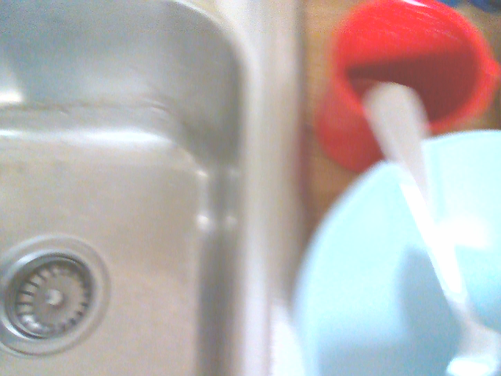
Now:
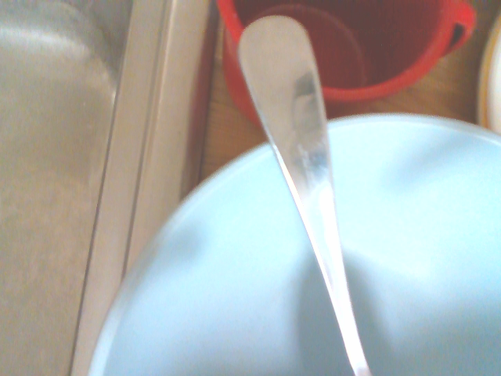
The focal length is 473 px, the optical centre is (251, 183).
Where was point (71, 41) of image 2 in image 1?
[158, 136]
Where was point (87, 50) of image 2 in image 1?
[170, 142]
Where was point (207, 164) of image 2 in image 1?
[315, 201]
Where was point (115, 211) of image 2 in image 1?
[259, 242]
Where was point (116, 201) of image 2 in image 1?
[258, 234]
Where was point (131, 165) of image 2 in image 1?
[264, 207]
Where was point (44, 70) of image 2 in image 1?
[137, 163]
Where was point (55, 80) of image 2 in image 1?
[147, 169]
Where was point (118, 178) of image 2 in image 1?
[256, 217]
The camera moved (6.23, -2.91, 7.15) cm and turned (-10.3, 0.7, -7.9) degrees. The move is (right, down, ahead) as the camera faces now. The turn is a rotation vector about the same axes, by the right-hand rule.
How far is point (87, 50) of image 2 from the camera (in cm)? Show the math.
Same point in image 1: (170, 142)
Lens distortion: small
Corrected for the turn = (170, 142) rotated by (10.3, -0.7, 7.9) degrees = (174, 42)
Parallax in x = 174 - 87 = 87 px
Pixels from centre = 174 - 251 = -77 px
Depth = (focal length × move right - pixels from centre × move ahead) / parallax = (473 × 6.23 - (-77) × 7.15) / 87 = (2946.79 - (-550.55)) / 87 = 3497.34 / 87 = 40.2 cm
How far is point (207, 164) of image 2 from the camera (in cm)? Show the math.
Same point in image 1: (315, 201)
Lens distortion: small
Corrected for the turn = (315, 201) rotated by (10.3, -0.7, 7.9) degrees = (312, 124)
Parallax in x = 312 - 207 = 105 px
Pixels from centre = 312 - 251 = 61 px
Depth = (focal length × move right - pixels from centre × move ahead) / parallax = (473 × 6.23 - 61 × 7.15) / 105 = (2946.79 - 436.15) / 105 = 2510.64 / 105 = 23.9 cm
